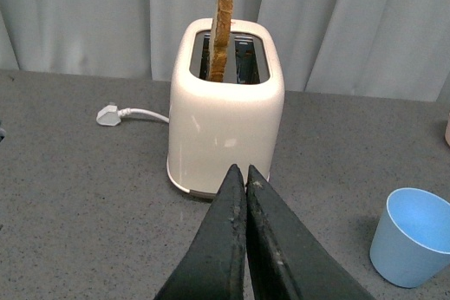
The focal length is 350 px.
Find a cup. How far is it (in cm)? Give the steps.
Location: (423, 234)
Opposite edges: (397, 285), (441, 197)
Size in the image = √((441 − 397)² + (285 − 197)²) = 98 px
Real size ≈ 10.2 cm
Depth = focal length × real size / size in the image = 350 × 10.2 / 98 = 36.4 cm
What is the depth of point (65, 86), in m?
0.659
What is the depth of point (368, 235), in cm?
41.9
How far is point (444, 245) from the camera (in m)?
0.346
